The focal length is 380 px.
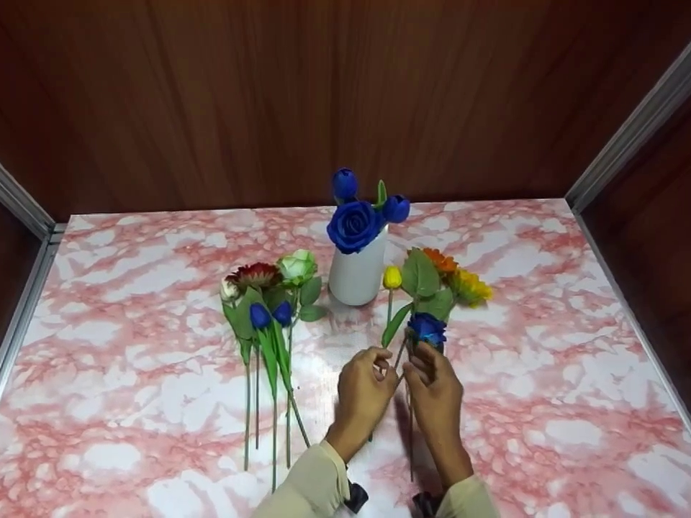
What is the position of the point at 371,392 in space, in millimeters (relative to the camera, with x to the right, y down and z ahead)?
(34, 178, 510)

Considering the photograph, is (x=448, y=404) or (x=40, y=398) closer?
(x=448, y=404)

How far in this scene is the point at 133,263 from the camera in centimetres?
73.0

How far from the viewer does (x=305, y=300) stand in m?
0.709

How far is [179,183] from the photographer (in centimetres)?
74.4

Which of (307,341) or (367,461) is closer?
(367,461)

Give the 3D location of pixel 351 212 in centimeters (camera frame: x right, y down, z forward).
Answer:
(0.6, -5.8, 47.9)

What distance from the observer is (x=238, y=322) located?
0.653 metres

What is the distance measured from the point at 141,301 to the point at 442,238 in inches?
24.31

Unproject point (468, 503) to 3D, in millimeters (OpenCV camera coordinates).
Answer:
(138, 277, 444)

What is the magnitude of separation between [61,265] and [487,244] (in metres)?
0.869

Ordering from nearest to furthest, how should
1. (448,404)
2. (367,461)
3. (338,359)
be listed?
(448,404) → (367,461) → (338,359)

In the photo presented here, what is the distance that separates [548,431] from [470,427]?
0.120 m

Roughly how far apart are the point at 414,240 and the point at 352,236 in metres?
0.358

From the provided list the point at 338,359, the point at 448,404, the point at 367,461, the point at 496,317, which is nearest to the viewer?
the point at 448,404

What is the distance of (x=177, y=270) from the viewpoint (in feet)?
2.392

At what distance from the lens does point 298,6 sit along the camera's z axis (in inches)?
20.07

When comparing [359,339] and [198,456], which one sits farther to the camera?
[359,339]

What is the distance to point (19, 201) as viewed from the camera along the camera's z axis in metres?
0.691

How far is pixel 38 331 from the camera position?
0.632 meters

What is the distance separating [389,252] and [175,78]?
49.1cm

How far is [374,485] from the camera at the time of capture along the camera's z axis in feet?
1.836

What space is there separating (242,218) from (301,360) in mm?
340
